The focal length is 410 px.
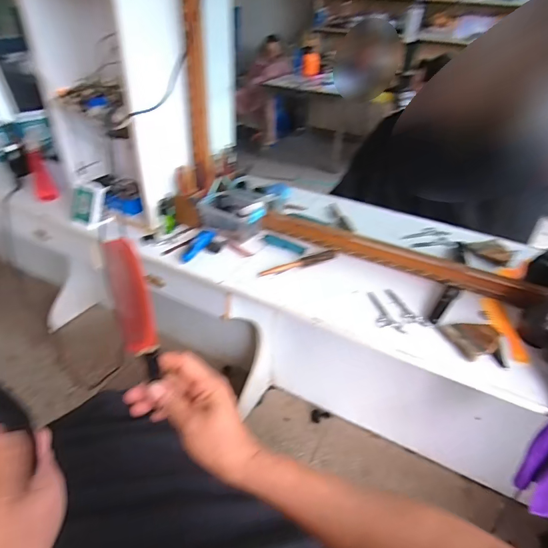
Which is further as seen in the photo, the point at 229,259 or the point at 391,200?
the point at 391,200

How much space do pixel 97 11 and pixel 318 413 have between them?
157.1 centimetres

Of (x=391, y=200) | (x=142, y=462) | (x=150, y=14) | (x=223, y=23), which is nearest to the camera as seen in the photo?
(x=142, y=462)

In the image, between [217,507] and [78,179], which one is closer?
[217,507]

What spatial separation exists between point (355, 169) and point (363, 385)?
1.05 m

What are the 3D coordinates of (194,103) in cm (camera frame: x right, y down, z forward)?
(-24.8, -53.3, 127.1)

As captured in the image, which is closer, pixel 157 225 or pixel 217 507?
pixel 217 507

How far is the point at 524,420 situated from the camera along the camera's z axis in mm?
1229

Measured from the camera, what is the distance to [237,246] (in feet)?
4.24

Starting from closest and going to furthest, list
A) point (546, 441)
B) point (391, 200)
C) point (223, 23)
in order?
point (546, 441)
point (223, 23)
point (391, 200)

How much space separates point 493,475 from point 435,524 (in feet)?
4.32

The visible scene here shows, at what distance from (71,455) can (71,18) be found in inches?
48.09

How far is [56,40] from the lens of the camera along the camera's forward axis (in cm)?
120.4

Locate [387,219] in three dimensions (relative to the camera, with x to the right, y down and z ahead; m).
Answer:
(0.412, -0.199, 1.479)

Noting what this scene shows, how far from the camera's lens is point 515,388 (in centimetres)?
86.0

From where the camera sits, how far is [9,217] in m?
1.51

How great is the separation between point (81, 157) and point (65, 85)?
0.21 metres

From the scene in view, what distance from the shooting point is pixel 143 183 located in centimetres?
125.7

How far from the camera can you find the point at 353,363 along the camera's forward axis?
5.158ft

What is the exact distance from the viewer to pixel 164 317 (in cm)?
174.6

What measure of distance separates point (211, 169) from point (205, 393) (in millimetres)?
1139

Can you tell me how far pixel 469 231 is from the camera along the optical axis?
1411mm

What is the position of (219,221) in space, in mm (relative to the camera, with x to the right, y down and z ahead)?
(-174, -168, 1291)
